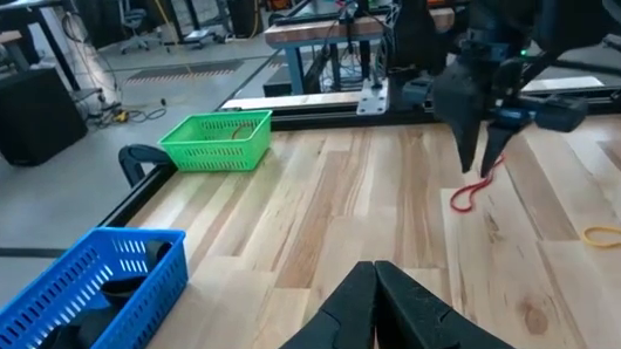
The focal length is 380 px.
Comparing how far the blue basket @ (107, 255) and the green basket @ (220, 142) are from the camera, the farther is the green basket.
